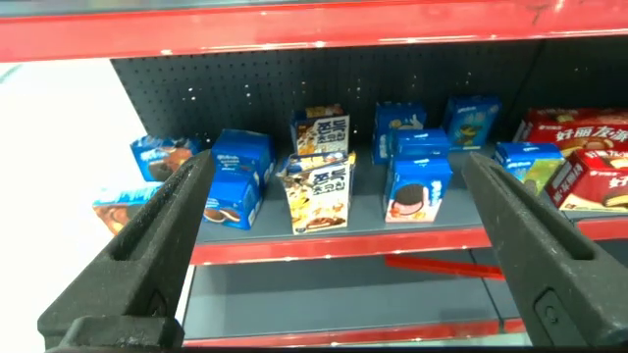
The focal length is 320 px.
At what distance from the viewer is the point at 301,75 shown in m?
0.66

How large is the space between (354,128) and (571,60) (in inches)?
18.27

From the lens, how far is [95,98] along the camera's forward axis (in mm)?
662

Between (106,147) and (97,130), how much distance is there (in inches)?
1.71

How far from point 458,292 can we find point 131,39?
3.077 feet

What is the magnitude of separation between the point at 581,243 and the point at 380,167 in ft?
2.08

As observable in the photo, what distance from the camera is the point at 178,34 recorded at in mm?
310

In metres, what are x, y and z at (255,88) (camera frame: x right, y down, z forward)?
(-0.112, -0.199, 0.682)

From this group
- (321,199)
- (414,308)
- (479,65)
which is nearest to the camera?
(321,199)

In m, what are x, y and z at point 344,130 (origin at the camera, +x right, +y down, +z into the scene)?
(0.069, -0.100, 0.620)

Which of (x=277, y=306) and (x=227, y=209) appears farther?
(x=277, y=306)

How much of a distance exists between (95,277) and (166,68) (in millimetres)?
671

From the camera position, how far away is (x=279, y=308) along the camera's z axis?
0.88 metres

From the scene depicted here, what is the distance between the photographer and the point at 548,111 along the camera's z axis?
0.66 metres

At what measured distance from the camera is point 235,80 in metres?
0.67

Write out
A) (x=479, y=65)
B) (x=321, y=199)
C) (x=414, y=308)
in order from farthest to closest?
(x=414, y=308) → (x=479, y=65) → (x=321, y=199)

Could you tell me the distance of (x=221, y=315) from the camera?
870 mm

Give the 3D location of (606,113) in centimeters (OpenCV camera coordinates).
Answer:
(59.9, -14.1, 64.1)

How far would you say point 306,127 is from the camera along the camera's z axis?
0.59 meters

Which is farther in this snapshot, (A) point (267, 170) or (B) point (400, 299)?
(B) point (400, 299)

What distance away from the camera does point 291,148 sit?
0.77m

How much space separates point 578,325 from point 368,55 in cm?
63.3

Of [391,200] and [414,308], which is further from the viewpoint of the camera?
[414,308]
